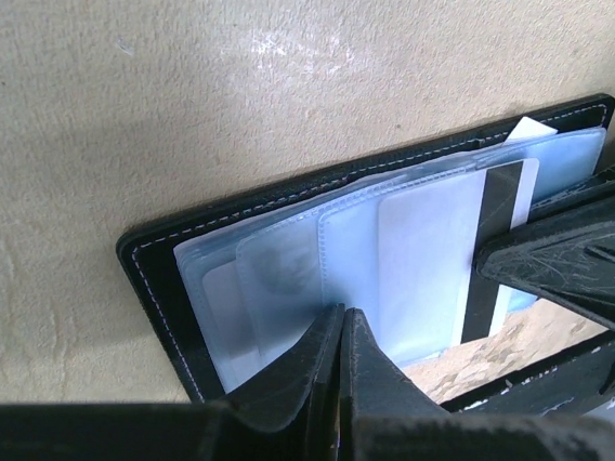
### From the camera's point of view, is the point at (598, 142) or the point at (554, 406) farther away? Reply in plain English.
For the point at (554, 406) versus the point at (598, 142), the deeper object is the point at (554, 406).

### i need the depth for the point at (27, 193)
In millimeters, please. Roughly is fine. Reply in plain English.
The point at (27, 193) lies at roughly 100 millimetres from the camera.

### how much deeper in the frame is the point at (614, 181) than the point at (94, 271)
In millimeters, please. Roughly is fine. Reply in plain English.
The front-to-back separation from the point at (94, 271) back to the point at (614, 181) is 24 millimetres.

